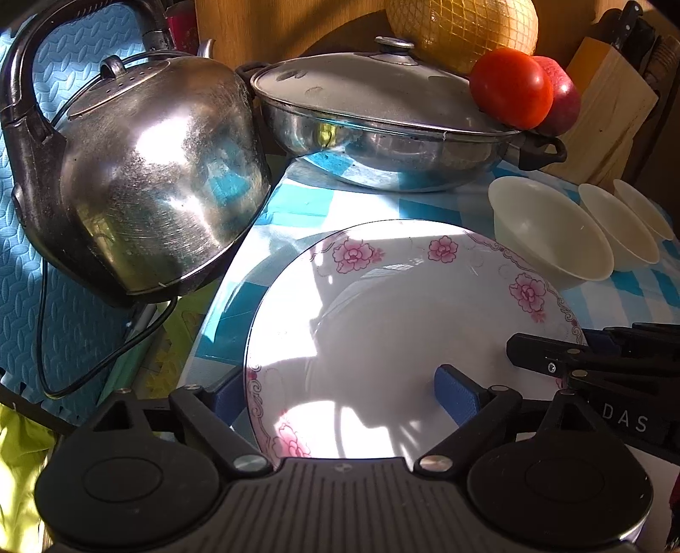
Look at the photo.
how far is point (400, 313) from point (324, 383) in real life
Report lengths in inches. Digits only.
2.4

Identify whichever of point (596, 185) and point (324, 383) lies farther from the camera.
point (596, 185)

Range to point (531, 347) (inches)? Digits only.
5.7

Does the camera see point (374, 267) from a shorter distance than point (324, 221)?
Yes.

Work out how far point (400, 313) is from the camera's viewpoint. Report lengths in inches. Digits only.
7.1

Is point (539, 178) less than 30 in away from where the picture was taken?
Yes.

